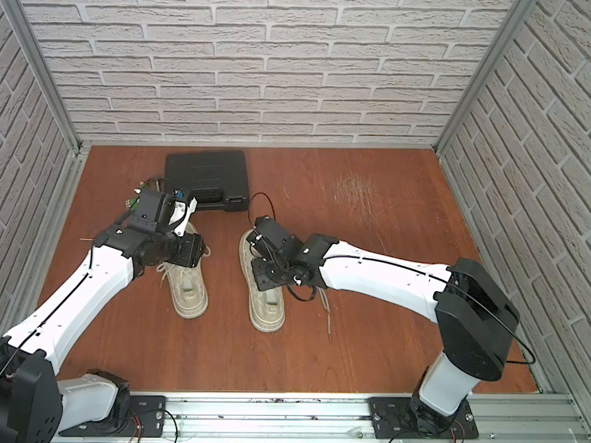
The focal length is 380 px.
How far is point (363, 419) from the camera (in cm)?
76.8
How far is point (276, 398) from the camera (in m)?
0.789
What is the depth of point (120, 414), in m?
0.664
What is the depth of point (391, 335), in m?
0.862
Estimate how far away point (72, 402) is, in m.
0.524
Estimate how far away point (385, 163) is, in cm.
120.1
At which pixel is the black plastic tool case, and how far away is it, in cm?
(213, 177), 110.1 cm
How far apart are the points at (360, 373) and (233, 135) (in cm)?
76.3
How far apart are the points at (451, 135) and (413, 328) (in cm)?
63.8
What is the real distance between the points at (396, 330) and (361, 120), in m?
0.625
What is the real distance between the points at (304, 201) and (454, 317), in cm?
66.9
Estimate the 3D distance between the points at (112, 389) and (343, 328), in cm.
50.8
